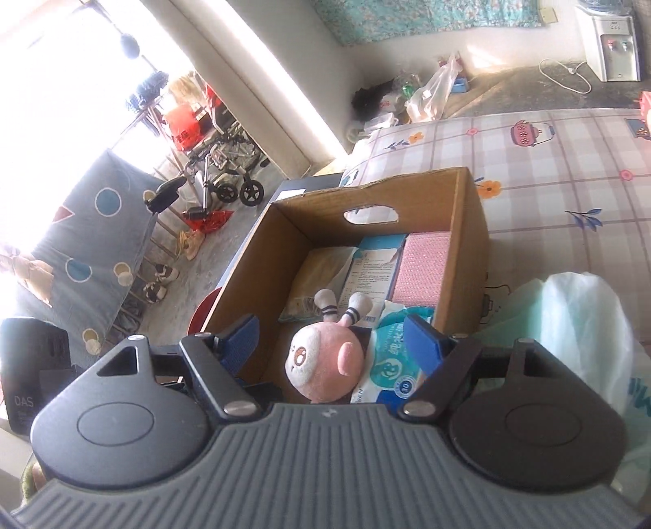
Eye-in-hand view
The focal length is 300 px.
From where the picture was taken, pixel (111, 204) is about 189 cm away.
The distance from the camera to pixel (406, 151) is 56 cm.
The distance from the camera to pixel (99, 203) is 181 cm.
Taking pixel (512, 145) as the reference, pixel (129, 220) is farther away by 160 cm.
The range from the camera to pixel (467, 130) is 49 cm.
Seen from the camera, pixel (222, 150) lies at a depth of 183 cm.
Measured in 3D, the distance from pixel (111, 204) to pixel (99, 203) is 11 cm.
